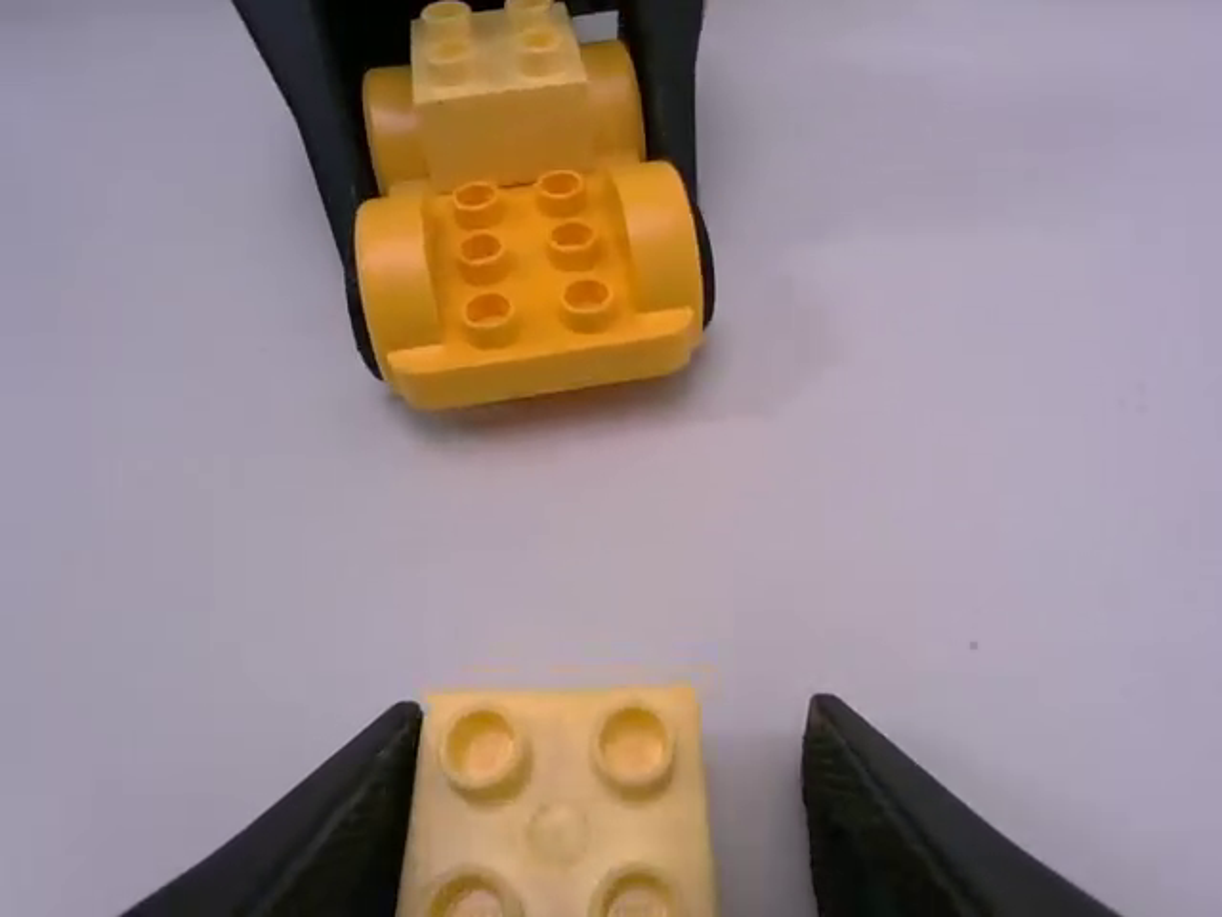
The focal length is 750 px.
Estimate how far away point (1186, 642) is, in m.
0.109
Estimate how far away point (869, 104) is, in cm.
20.3
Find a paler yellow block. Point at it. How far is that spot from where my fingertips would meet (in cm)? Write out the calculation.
Where the fingertips would meet: at (618, 742), depth ~ 9.5 cm
Paler yellow block: at (558, 803), depth ~ 7.8 cm
Ahead = object depth - fingertip depth = 7.8 - 9.5 = -1.7 cm
Right of the fingertips ~ -0.6 cm
Down from the fingertips ~ 0.0 cm
Total distance = sqrt(ahead**2 + right**2 + down**2) = sqrt((-1.7)**2 + (-0.6)**2 + 0.0**2) = 1.8 cm
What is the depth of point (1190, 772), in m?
0.098
